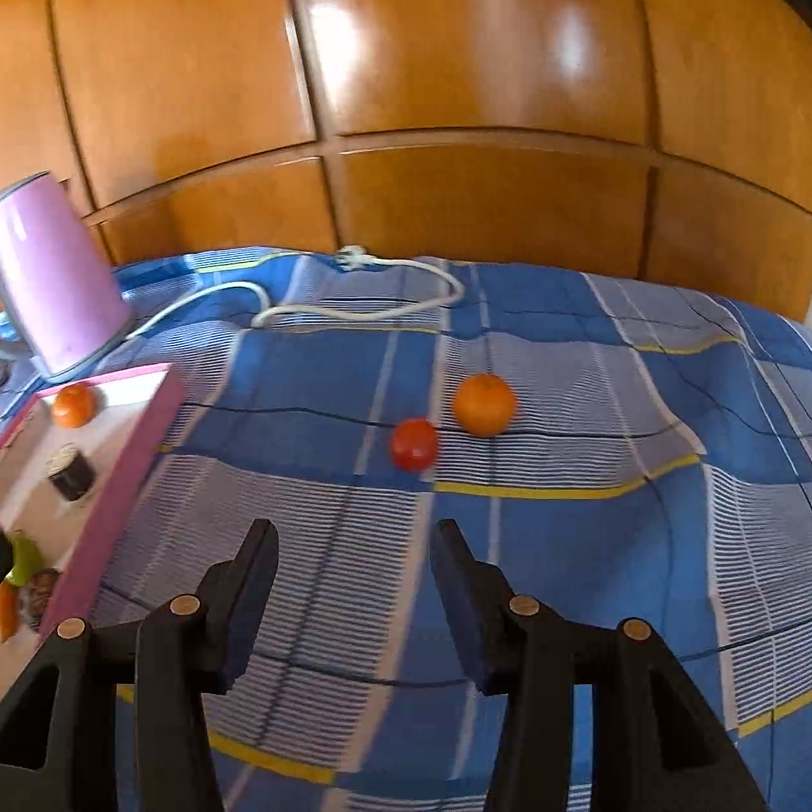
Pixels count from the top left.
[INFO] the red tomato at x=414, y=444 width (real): 27 mm
